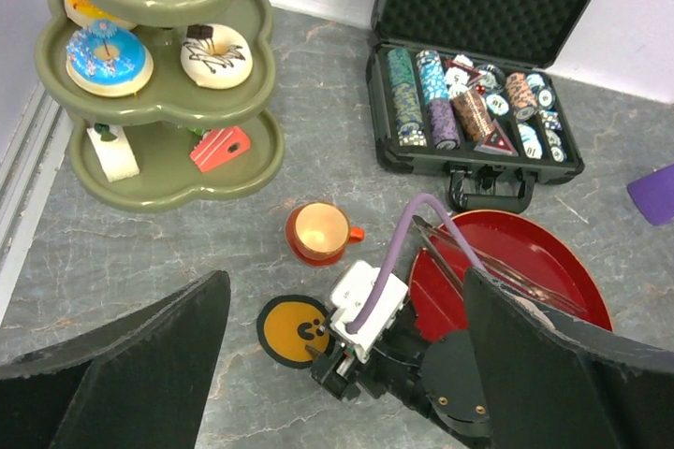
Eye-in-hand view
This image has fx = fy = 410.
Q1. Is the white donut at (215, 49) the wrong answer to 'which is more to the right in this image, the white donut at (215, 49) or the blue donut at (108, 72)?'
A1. no

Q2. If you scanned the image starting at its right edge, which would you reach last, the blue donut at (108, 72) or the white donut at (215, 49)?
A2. the blue donut

